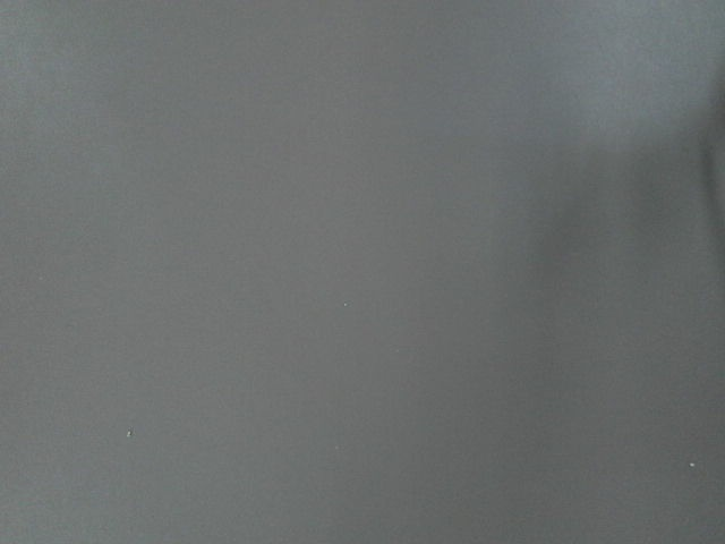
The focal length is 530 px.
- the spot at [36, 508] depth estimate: 335 mm.
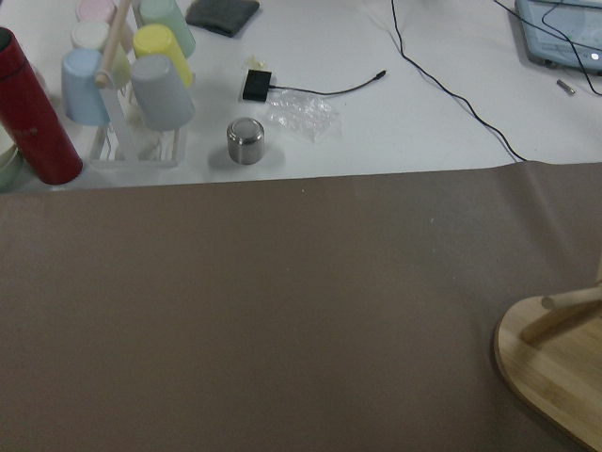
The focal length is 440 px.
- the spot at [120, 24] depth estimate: 567 mm.
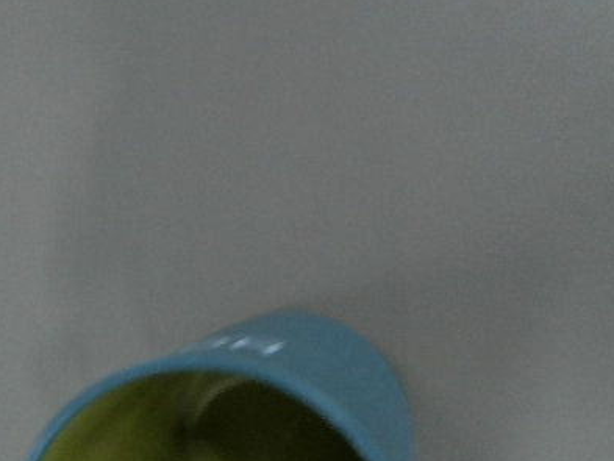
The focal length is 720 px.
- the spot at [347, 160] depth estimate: 235 mm.
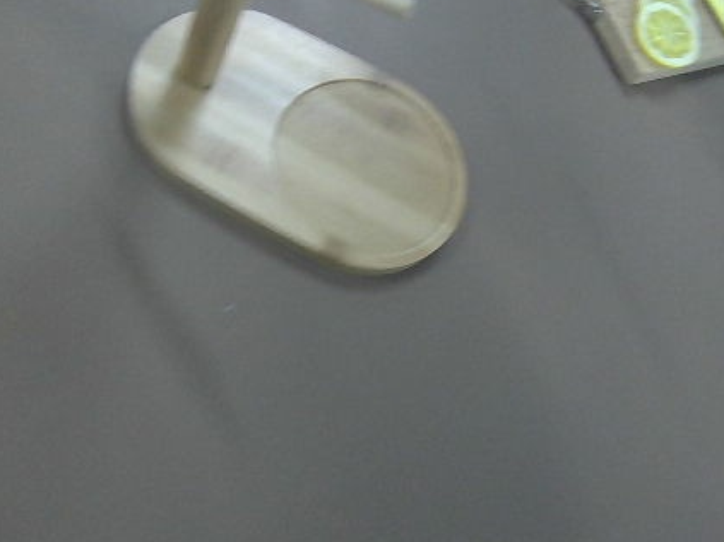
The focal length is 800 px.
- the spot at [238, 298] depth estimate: 438 mm.
